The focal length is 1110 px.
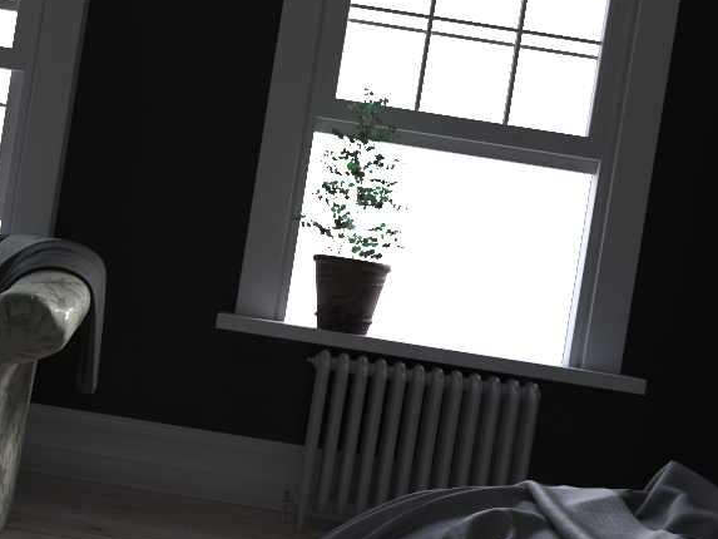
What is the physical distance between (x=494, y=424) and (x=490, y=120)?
1.44 metres

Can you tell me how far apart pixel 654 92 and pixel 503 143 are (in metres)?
0.74

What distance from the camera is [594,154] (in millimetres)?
5404

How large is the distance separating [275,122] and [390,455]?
64.6 inches

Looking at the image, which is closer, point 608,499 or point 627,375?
point 608,499

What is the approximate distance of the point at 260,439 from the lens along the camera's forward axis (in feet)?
17.6

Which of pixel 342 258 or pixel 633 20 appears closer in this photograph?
pixel 342 258

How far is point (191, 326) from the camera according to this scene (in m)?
5.35

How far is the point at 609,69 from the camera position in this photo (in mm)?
5410

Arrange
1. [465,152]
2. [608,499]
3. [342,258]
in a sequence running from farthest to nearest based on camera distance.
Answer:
[465,152] → [342,258] → [608,499]

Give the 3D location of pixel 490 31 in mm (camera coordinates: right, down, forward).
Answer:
(620, -1129, 5391)

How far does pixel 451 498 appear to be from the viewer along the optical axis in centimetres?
273

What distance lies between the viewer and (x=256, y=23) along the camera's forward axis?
17.7ft

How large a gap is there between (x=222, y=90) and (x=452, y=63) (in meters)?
1.11

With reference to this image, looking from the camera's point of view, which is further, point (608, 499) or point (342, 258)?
point (342, 258)

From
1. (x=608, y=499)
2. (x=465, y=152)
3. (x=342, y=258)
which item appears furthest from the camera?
(x=465, y=152)

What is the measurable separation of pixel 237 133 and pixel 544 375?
1.85 metres

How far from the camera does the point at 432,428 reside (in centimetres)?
506

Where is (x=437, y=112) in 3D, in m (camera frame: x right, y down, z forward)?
(0.37, -0.75, 5.37)

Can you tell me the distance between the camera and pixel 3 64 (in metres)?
5.17

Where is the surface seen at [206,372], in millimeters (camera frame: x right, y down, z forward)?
(-743, 503, 5355)

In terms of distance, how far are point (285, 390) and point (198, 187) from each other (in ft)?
3.52

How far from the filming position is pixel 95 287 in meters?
4.05
